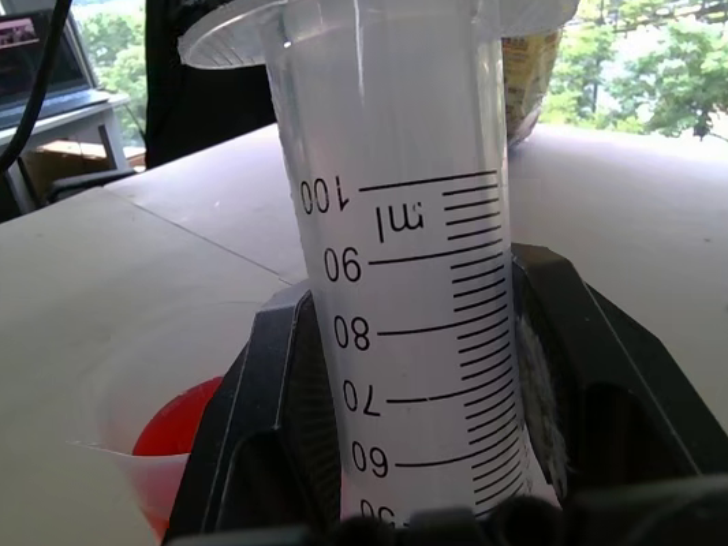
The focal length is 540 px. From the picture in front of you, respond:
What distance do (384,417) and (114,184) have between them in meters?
0.574

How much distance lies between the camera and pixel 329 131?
7.7cm

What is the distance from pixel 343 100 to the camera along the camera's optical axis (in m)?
0.075

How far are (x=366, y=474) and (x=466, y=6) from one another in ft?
0.239

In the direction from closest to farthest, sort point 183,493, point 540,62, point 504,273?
point 183,493 < point 504,273 < point 540,62

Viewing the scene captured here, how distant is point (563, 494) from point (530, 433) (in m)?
0.021

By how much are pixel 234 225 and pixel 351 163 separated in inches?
16.22

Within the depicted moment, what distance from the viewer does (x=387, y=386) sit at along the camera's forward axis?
0.083 meters

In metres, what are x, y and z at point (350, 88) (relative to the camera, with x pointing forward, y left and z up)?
(0.075, 0.002, 0.026)

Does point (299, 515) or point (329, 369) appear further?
point (329, 369)

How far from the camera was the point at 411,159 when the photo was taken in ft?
0.248

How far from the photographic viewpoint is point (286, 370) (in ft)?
0.238

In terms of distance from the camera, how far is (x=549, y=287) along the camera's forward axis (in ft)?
0.259

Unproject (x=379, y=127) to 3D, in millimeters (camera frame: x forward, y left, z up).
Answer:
(75, -2, 20)

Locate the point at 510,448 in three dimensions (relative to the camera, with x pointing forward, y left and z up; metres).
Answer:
(0.090, -0.024, -0.029)

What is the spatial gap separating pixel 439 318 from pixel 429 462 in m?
0.024

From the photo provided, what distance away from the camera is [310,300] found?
90mm

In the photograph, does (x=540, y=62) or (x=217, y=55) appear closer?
(x=217, y=55)

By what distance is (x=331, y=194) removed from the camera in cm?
7.9

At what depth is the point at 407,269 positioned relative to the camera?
0.078 metres

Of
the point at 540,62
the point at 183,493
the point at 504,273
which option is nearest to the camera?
the point at 183,493

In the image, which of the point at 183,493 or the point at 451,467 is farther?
the point at 451,467

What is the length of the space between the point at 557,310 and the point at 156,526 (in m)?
0.178
